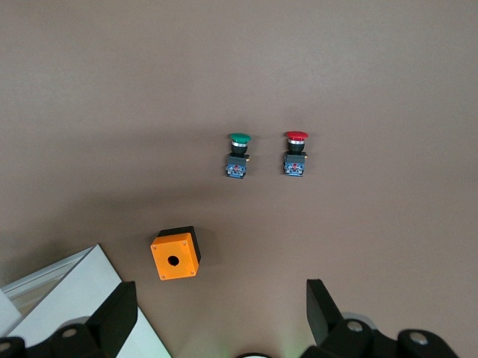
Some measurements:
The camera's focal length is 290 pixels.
### Which way is the red-capped button at (294, 136), left or right of the gripper jaws?
Options: right | left
right

### Tell me the along-axis distance from the gripper's tips to the orange box at (175, 249).
Options: 104 mm | 369 mm | 195 mm | 55 mm
369 mm

### gripper pushed 900 mm where it points... still short of the red-capped button at (294, 136)?
Options: Yes | No
No

### Sideways distance, fingertips to the orange box at (175, 249)?
Options: 109 mm left | 109 mm right
109 mm left

### As the gripper's camera sees it, which way, up or down, to aim at the red-capped button at (294, 136)?
Options: up | down
up

